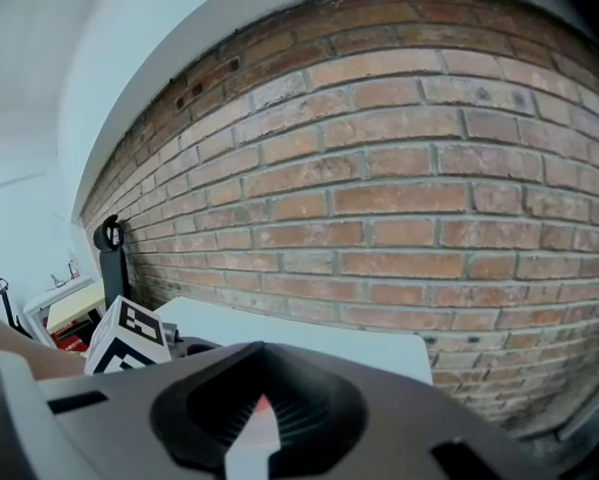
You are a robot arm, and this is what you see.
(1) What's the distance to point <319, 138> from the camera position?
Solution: Looks like 0.29 m.
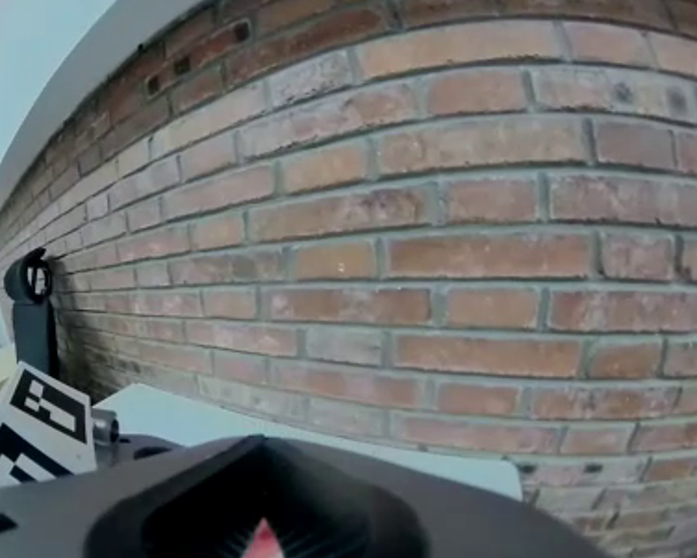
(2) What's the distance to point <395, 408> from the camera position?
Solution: Looks like 0.37 m.
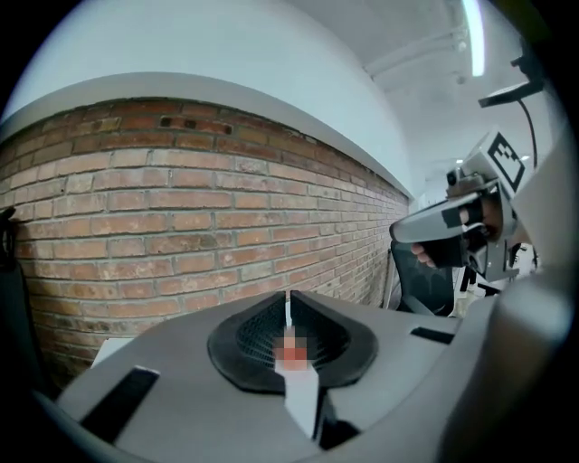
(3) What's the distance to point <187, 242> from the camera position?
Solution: Looks like 0.31 m.
